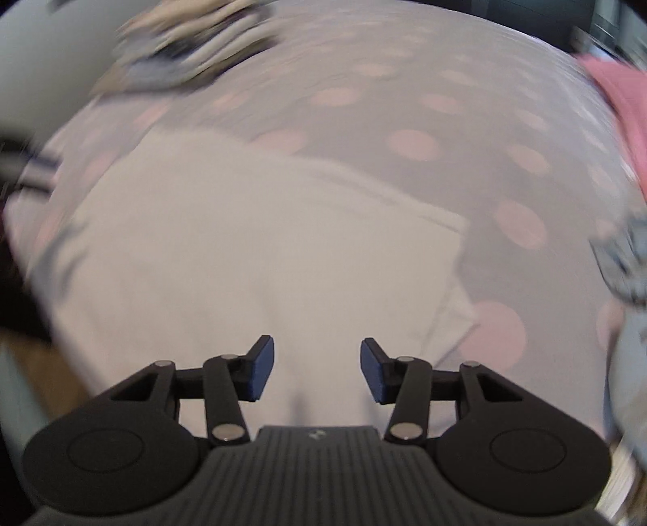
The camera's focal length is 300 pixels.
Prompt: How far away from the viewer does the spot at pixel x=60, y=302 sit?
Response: 31.6 cm

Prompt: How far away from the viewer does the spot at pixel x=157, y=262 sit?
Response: 32.9 cm

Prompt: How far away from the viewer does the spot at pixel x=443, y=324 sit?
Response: 26.8 cm

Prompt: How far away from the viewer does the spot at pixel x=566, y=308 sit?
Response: 25.9 cm

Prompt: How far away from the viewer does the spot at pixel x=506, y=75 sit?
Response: 53.8 cm

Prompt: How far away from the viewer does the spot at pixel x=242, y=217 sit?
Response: 34.4 cm

